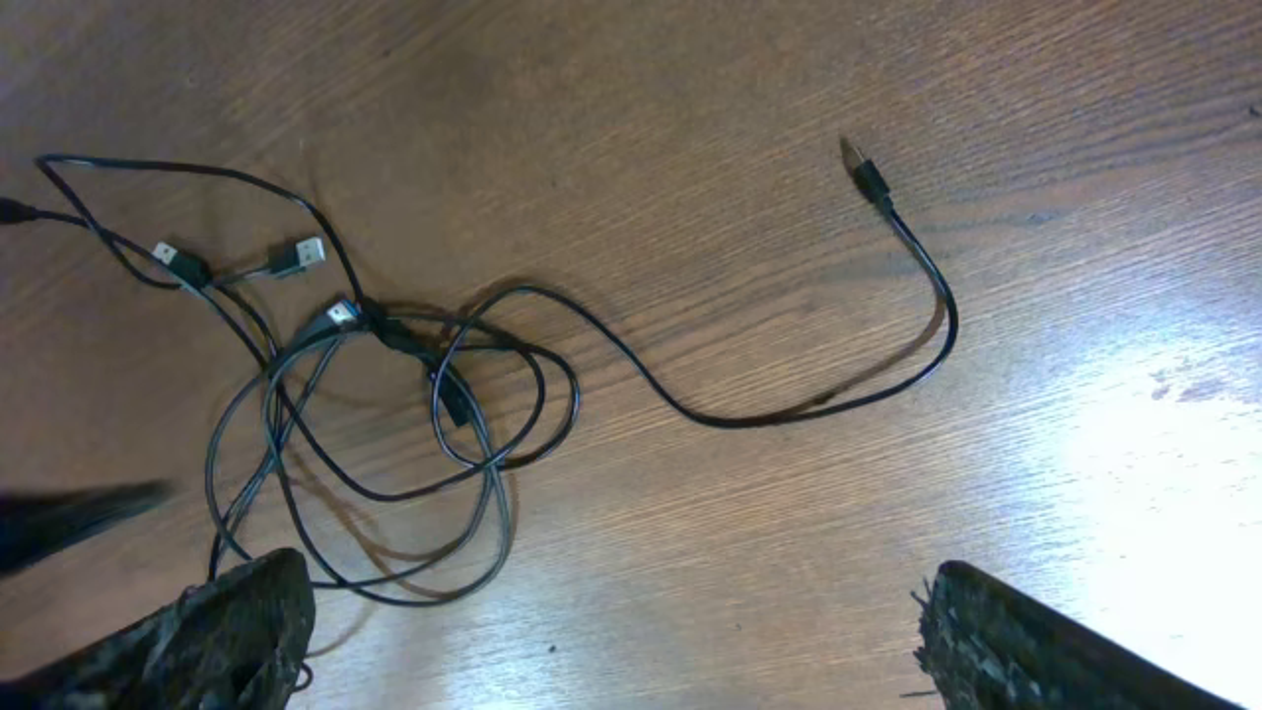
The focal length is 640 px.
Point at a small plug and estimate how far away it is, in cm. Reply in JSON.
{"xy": [186, 265], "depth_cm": 35.2}
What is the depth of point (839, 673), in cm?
33.2
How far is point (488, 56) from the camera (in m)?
0.284
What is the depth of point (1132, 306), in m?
0.252
